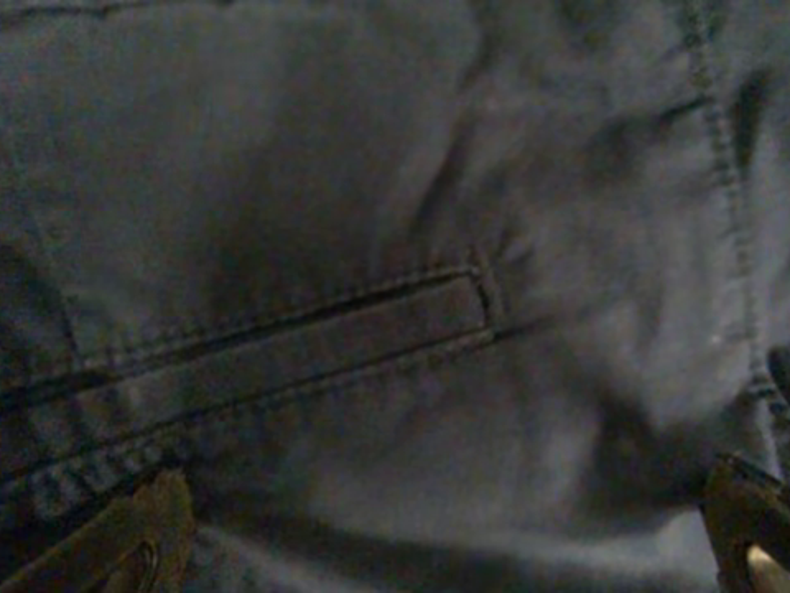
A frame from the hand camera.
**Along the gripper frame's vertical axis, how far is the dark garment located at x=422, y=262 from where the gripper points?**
31 millimetres up

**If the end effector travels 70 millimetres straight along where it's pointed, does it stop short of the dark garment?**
nope

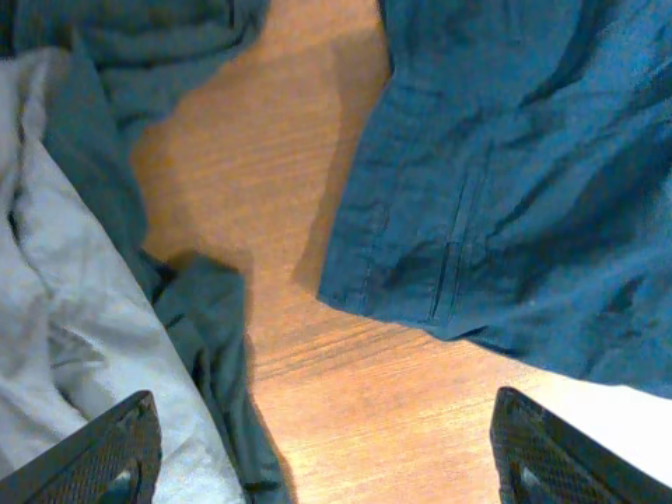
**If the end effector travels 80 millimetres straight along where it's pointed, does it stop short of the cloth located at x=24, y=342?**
yep

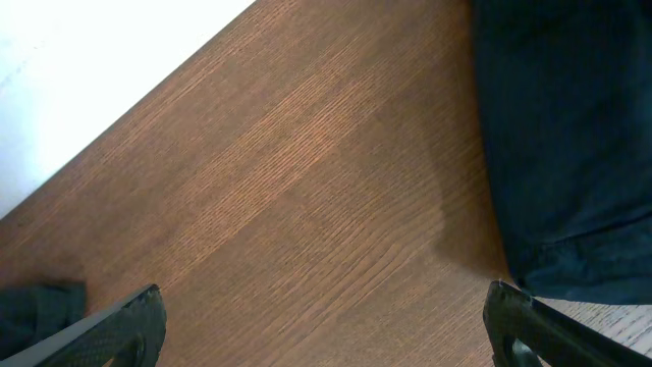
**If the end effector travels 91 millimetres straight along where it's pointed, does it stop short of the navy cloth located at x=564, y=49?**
yep

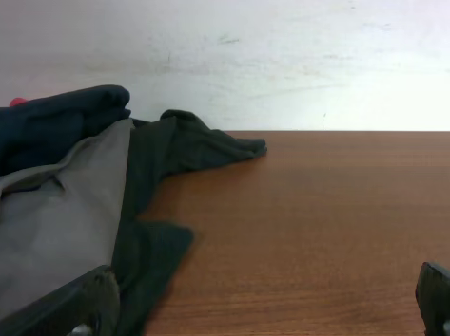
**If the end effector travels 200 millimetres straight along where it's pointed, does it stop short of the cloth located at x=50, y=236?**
nope

